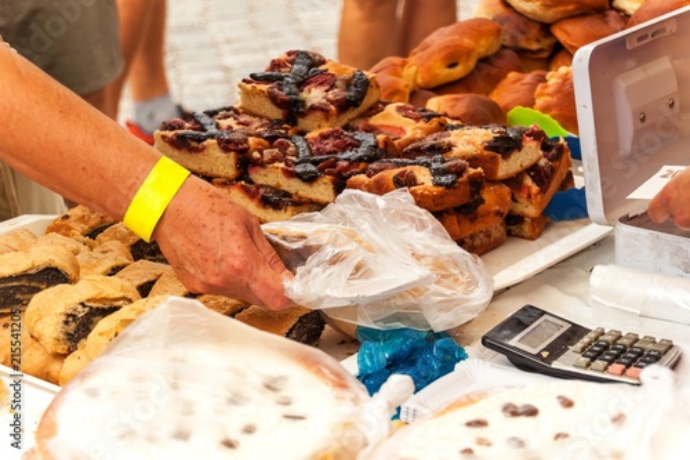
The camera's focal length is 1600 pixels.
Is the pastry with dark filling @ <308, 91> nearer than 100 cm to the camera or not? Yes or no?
no
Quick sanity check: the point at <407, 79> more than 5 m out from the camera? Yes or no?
no
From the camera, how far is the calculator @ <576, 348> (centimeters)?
128.1 cm
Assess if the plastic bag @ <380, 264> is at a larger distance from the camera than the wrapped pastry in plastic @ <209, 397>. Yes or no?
yes
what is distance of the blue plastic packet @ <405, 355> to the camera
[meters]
1.330 m
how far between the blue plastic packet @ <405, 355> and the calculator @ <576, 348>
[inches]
5.7 in
